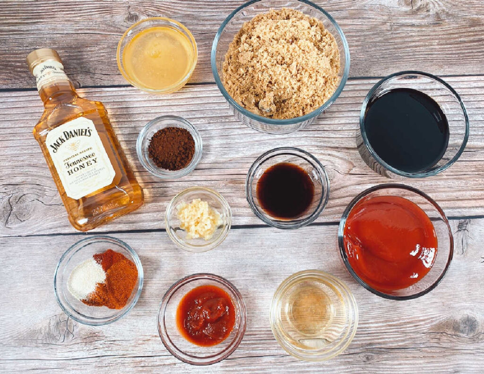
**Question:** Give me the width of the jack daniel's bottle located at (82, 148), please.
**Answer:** About 0.074m.

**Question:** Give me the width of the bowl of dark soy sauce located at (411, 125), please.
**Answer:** About 0.109m.

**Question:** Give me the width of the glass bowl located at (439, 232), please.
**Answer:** About 0.114m.

